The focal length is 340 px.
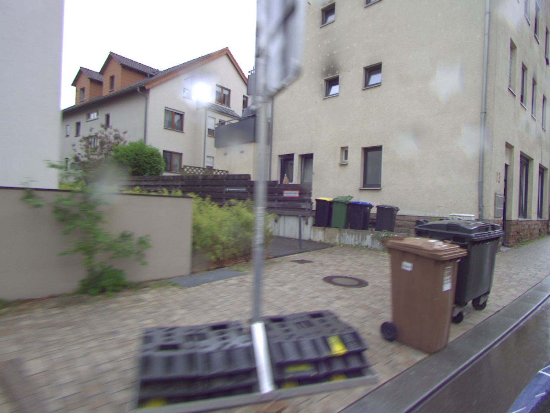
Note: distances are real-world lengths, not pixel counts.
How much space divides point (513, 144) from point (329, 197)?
6176mm

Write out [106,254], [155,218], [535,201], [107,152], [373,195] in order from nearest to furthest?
1. [106,254]
2. [155,218]
3. [373,195]
4. [535,201]
5. [107,152]

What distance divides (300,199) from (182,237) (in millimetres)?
5847

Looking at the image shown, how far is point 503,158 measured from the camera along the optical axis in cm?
985

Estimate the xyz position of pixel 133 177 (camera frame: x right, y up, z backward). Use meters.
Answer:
(-6.62, 1.32, -15.94)

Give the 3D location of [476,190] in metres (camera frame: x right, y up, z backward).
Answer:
(5.69, 0.44, -9.59)

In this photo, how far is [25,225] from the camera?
4.35 meters

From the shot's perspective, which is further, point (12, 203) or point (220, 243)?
point (220, 243)

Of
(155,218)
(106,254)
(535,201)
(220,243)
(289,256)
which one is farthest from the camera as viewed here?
(535,201)

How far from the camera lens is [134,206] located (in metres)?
5.27

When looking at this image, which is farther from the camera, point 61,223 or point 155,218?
point 155,218

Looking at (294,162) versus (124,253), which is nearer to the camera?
(124,253)

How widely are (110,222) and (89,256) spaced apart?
67cm

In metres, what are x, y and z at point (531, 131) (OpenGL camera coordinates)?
(9.34, 2.60, -12.36)

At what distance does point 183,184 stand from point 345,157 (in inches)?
263

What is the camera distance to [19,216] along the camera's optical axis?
4.28 metres

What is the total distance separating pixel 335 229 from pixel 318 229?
0.56 meters

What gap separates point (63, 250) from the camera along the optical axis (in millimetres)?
4552

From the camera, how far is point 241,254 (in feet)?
24.7

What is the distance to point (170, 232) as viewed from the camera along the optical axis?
18.7ft

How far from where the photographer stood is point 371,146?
40.1 feet

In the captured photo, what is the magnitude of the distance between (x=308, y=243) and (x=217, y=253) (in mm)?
4278

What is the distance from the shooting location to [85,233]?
4723 millimetres
